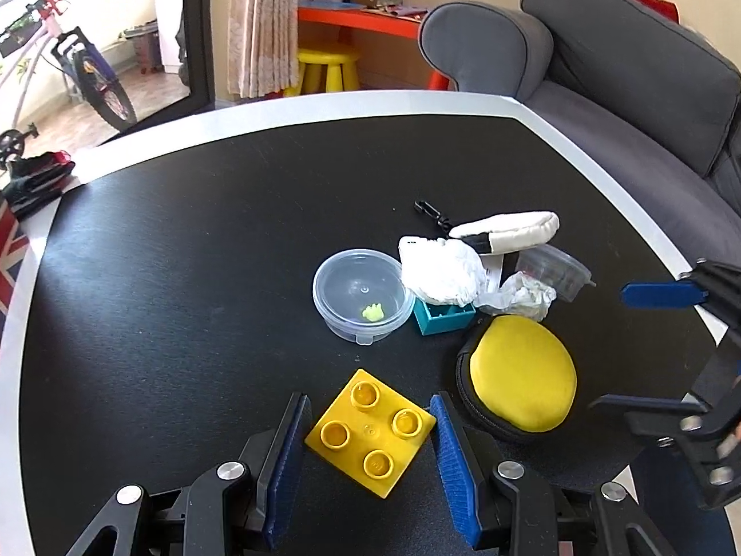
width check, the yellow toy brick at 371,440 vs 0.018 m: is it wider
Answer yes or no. yes
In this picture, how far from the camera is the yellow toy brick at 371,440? 10.4 cm
